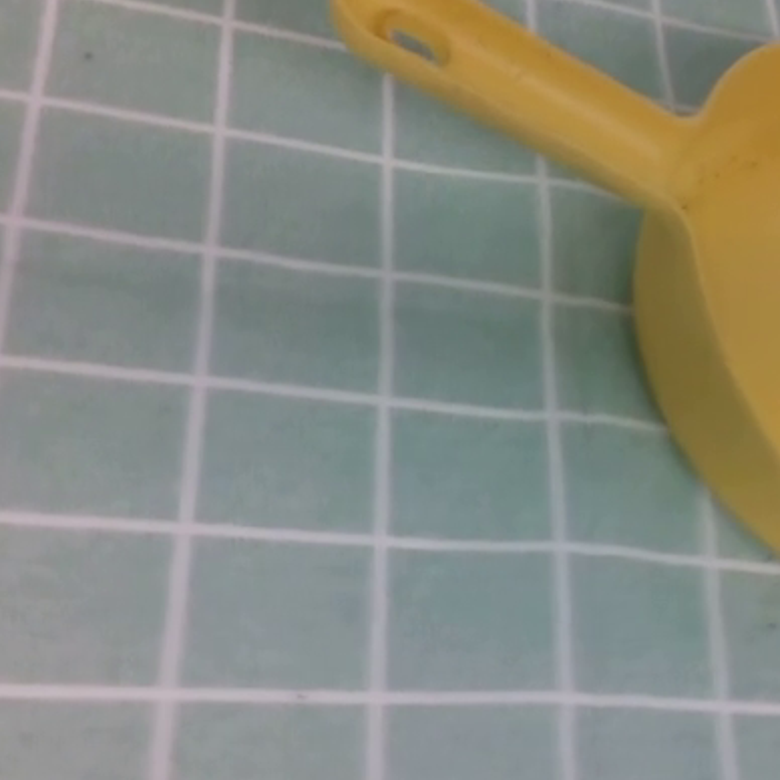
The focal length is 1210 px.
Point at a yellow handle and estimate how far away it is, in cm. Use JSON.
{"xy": [401, 17], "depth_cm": 32.8}
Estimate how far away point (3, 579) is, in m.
0.291
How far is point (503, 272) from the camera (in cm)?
38.2
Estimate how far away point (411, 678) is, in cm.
31.6
